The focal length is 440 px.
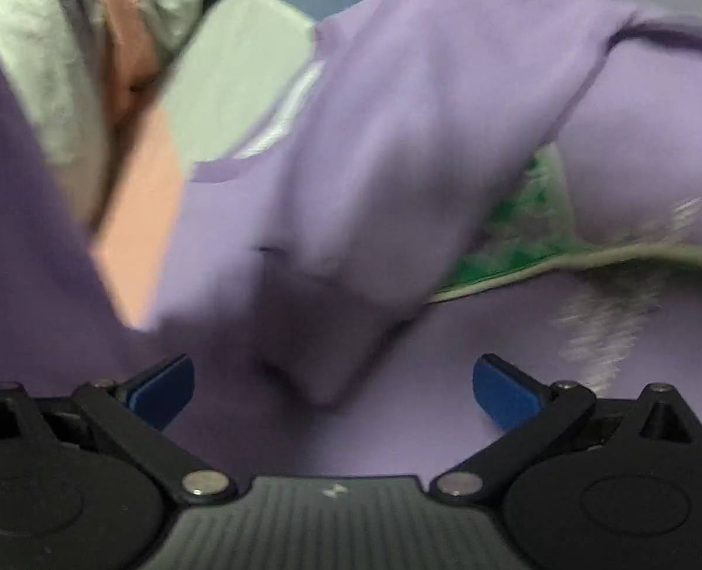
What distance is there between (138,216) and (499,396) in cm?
42.0

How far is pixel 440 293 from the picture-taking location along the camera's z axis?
0.189 m

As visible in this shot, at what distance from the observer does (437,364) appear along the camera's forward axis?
0.180m

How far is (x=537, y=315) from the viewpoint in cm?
16.6

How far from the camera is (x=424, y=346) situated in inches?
7.31

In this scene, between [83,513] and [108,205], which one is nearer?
[83,513]

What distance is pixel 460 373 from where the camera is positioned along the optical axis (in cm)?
17.4

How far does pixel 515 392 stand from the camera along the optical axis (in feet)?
0.363

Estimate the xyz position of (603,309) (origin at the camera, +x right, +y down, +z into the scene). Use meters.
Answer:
(0.100, 0.011, 0.152)

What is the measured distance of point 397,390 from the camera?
185 millimetres

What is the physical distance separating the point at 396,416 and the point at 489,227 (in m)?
0.092

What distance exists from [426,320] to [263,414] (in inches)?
3.60

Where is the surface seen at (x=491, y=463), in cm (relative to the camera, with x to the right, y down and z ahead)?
(2.4, 3.1, 6.9)

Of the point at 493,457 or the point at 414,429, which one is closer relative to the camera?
the point at 493,457

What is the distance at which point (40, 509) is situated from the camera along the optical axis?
46mm

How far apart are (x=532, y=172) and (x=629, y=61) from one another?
90 mm

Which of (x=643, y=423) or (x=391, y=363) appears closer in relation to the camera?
(x=643, y=423)

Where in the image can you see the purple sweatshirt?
[673,133]
